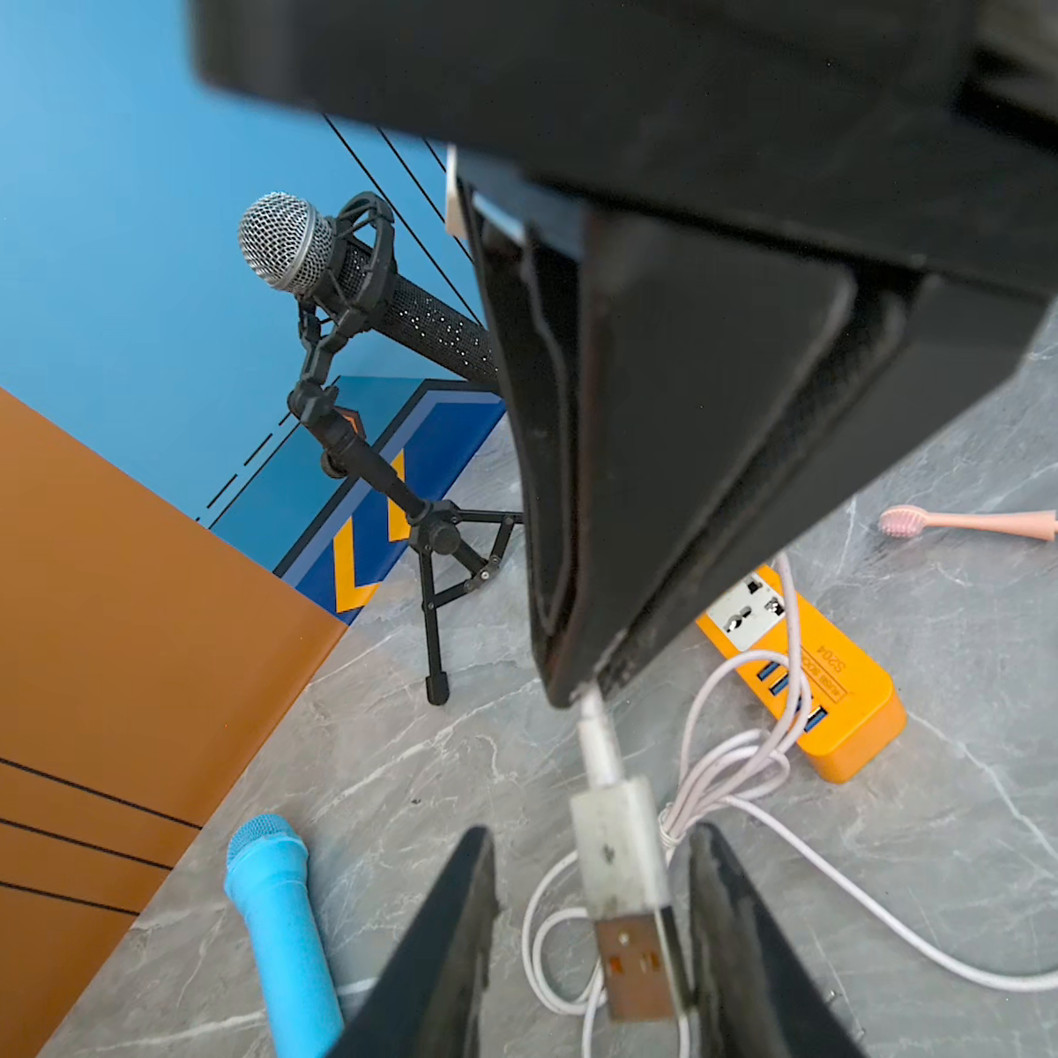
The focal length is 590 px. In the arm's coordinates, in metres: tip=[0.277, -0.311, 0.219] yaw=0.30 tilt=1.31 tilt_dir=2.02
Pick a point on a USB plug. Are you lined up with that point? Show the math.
USB plug: at (619, 881)
Where the gripper would land if lowered straight down: (593, 852)
Gap right in the image ≈ 0.006 m
Gap up in the image ≈ -0.005 m
Image right, in the arm's axes = (cos(yaw), sin(yaw)) = (cos(0.30), sin(0.30)) = (0.955, 0.296)
Image up, in the arm's axes = (-sin(yaw), cos(yaw)) = (-0.296, 0.955)
Move = gap right × image right + gap up × image up = 0.006 × (0.955, 0.296) + (-0.005) × (-0.296, 0.955) = (0.007, -0.003) m
Target = tip + move = (0.277, -0.311) + (0.007, -0.003) = (0.284, -0.314) m
Length of the move = √(0.007² + (-0.003)²) = 0.008 m
Lined up (within 0.02 m)? 0.008 < 0.02, so yes
